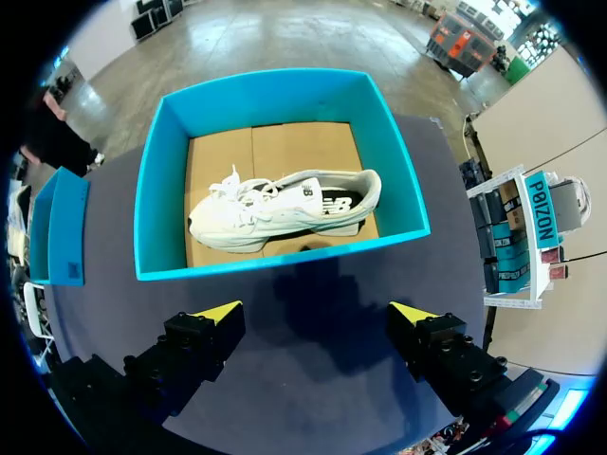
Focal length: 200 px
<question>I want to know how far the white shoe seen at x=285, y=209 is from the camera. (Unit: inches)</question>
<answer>I'd estimate 9.2 in.</answer>
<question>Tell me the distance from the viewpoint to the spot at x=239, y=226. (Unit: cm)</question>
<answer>24.8 cm.</answer>
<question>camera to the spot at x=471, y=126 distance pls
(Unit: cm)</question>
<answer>Close to 160.2 cm.</answer>
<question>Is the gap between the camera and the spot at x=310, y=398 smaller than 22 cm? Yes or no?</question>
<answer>No.</answer>
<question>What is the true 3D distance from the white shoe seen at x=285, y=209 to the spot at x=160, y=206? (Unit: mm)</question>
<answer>roughly 198 mm</answer>
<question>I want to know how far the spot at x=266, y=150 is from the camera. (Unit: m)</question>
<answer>Its depth is about 0.354 m.</answer>
